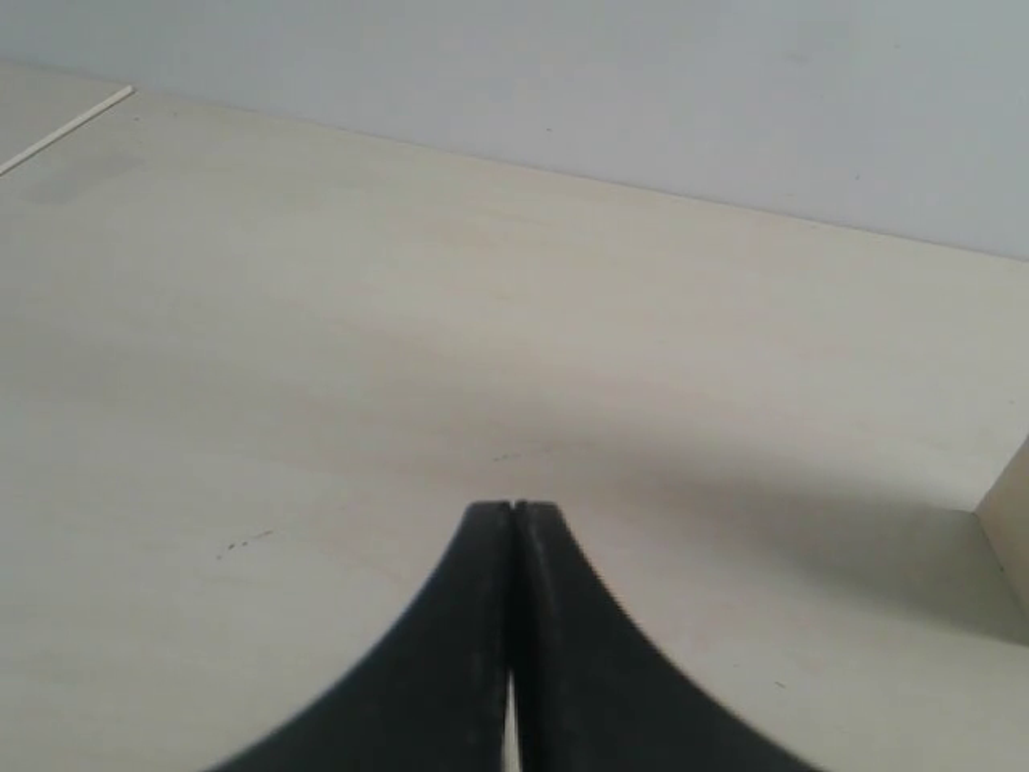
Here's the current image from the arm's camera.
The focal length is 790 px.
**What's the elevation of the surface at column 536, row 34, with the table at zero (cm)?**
10.6cm.

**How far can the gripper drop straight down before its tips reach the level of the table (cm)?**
16.8cm.

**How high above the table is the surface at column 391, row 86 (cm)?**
4.5cm.

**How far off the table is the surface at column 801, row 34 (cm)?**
14.0cm.

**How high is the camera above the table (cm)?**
26.3cm.

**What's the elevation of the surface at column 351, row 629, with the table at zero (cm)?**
0.0cm.

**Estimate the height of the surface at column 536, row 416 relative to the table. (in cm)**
0.0cm.

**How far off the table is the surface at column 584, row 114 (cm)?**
5.2cm.

